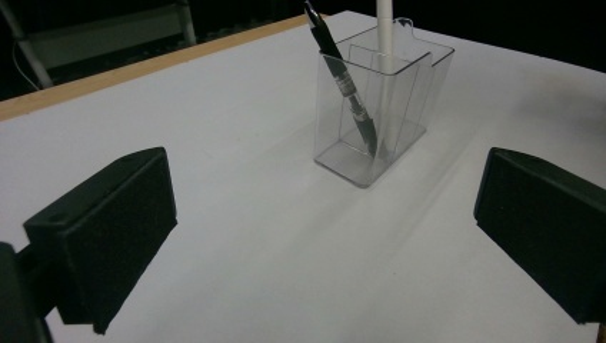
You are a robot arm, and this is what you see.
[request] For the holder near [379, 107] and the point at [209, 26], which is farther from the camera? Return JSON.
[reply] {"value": "point at [209, 26]"}
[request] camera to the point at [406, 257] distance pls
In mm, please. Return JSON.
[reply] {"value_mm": 215}
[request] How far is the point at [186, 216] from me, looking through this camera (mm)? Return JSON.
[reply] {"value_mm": 239}
